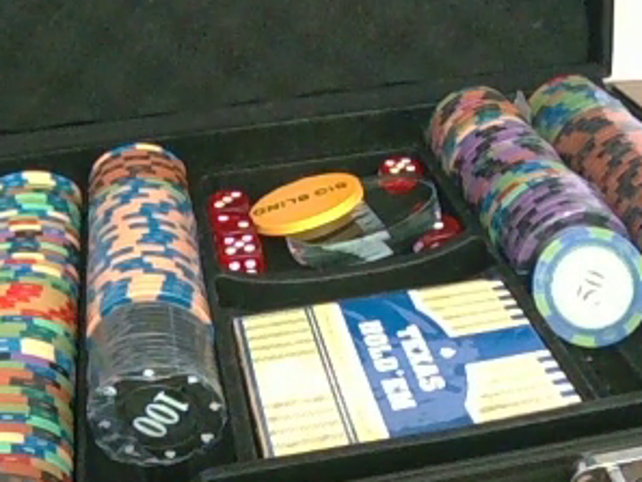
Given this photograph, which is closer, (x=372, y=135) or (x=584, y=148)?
(x=584, y=148)

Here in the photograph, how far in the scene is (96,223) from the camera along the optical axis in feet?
0.987

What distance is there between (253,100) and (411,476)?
21.5cm

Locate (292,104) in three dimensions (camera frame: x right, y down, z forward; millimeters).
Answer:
(-13, -59, 371)

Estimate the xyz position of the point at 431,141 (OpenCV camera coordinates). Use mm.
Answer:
(47, -42, 364)

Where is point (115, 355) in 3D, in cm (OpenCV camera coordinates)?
(-5.8, 3.2, 23.5)

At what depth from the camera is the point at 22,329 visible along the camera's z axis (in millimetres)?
246

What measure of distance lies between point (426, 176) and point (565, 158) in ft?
0.183

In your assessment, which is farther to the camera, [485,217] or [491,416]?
[485,217]

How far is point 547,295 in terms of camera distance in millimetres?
282

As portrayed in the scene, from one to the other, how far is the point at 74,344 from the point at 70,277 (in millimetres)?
30

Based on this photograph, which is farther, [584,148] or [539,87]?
[539,87]

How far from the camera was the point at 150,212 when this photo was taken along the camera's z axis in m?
0.294

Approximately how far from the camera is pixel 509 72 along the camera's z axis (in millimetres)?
393

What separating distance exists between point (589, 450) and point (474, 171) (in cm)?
13.9

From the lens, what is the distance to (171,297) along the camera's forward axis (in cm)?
25.7

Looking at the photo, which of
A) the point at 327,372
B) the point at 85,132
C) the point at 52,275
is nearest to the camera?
the point at 327,372

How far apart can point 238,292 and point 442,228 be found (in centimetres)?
8.1

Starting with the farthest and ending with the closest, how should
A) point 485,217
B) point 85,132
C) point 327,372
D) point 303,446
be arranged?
point 85,132, point 485,217, point 327,372, point 303,446

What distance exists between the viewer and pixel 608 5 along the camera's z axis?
0.390 meters

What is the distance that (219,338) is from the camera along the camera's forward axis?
0.268 metres

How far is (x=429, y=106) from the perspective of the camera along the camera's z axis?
0.370 m

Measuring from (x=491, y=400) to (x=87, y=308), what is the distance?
12.8 centimetres
